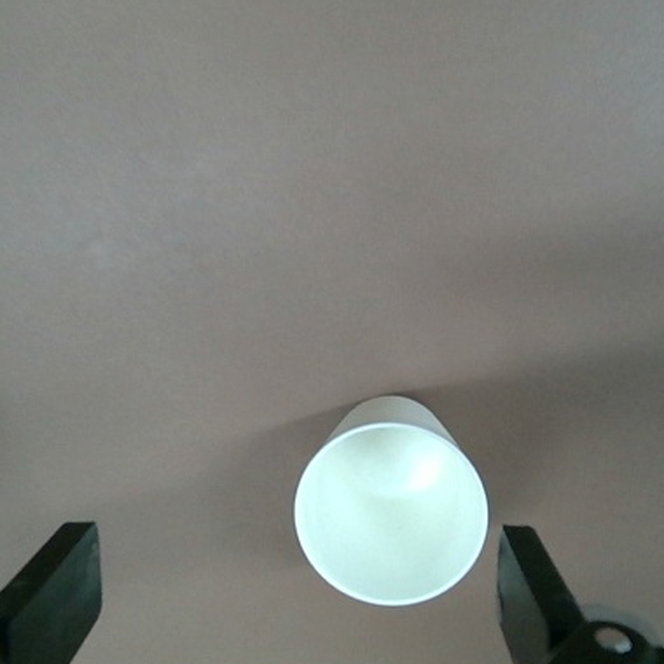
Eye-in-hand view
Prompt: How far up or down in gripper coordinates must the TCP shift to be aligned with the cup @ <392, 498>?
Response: The gripper should go 5.3 cm down.

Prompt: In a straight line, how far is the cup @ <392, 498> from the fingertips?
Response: 19.3 cm from the fingertips.

